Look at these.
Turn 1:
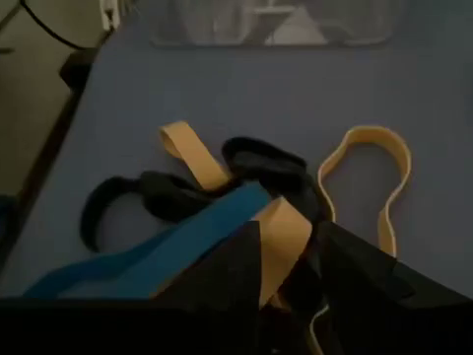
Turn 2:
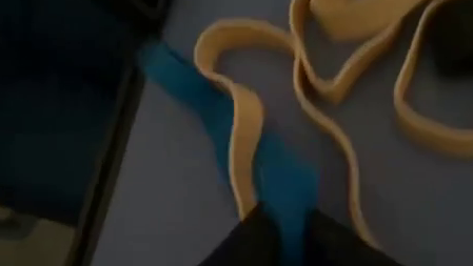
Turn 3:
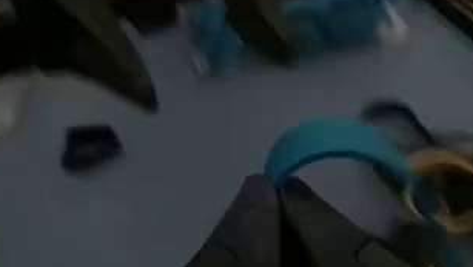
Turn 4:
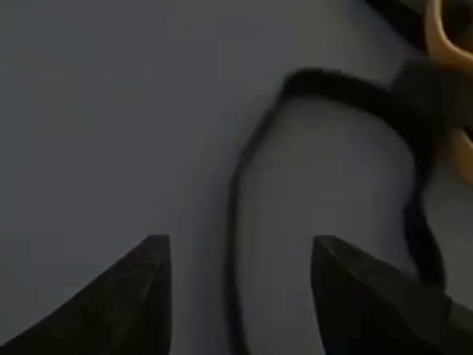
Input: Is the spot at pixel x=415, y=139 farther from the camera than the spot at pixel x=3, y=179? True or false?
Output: True
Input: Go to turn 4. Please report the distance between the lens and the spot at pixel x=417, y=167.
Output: 20.4 cm
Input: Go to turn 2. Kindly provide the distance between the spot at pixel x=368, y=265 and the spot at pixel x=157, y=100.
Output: 15.6 cm
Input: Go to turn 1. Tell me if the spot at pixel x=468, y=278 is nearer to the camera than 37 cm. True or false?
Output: True
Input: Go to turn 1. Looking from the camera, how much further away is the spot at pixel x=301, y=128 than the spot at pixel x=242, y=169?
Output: 3.2 cm
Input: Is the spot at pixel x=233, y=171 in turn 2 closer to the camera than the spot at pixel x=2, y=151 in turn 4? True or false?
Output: True
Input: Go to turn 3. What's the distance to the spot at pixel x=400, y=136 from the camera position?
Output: 41.1 cm
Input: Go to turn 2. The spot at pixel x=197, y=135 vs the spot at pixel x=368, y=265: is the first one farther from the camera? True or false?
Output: True
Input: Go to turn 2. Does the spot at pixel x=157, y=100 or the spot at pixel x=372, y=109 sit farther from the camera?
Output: The spot at pixel x=157, y=100
